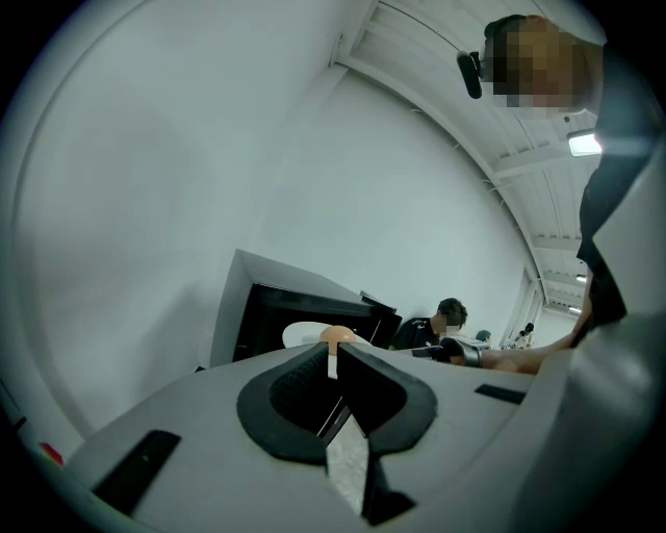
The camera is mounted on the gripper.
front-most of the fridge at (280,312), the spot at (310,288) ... The fridge at (280,312)
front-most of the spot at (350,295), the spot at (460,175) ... The spot at (350,295)
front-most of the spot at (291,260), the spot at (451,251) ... The spot at (291,260)
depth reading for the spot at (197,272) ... 29 inches
